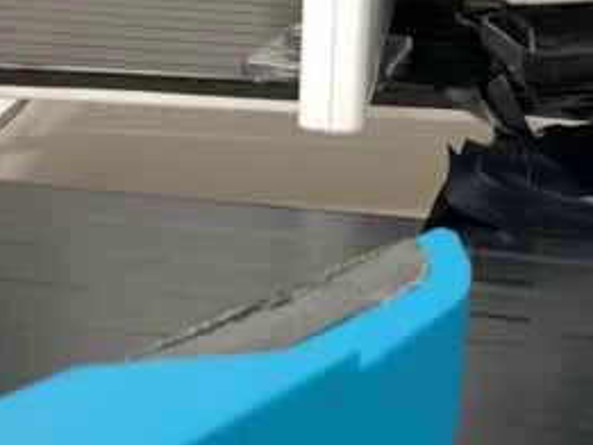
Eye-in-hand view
<question>depth from camera for the surface at (514,437)</question>
<answer>7.8 inches</answer>
<question>How far is the surface at (87,339) to the surface at (328,19)?</question>
<answer>4.0 inches</answer>
<question>How far from the camera would you say the surface at (48,248) is?</question>
<answer>10.3 inches</answer>
<question>Would you say the surface at (87,339) or the surface at (328,225) is farther from the camera?</question>
<answer>The surface at (328,225)</answer>
<question>What's the camera's distance to the surface at (523,189)?</question>
<answer>10.9 inches</answer>
<question>the depth at the surface at (69,303)?</question>
<answer>9.5 inches</answer>
<question>What's the distance from my viewpoint to the surface at (328,19)?</question>
<answer>10.6 inches</answer>
